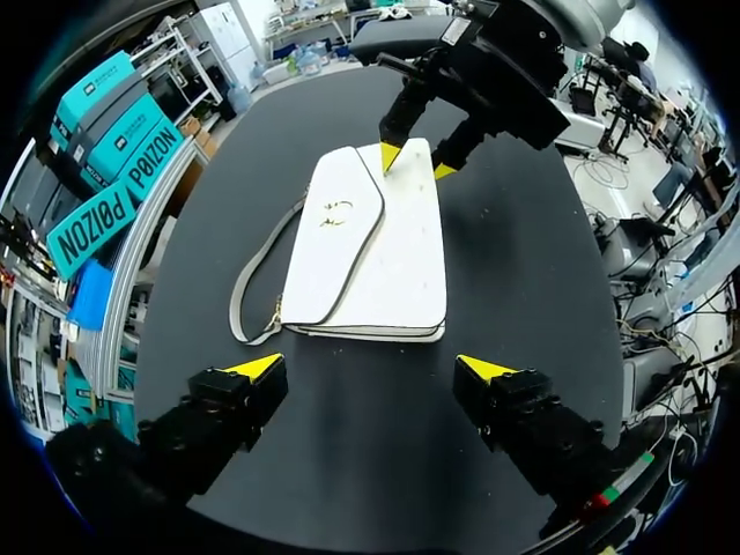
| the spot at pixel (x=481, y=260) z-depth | 22.5 centimeters |
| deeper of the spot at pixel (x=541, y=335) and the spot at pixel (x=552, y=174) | The spot at pixel (x=552, y=174) |
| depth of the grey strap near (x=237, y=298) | 26.5 centimeters |
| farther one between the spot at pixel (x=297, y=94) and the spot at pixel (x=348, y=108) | The spot at pixel (x=297, y=94) |
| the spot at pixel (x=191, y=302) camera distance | 28.4 centimeters |
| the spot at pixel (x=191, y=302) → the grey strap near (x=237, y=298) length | 10.0 centimeters |
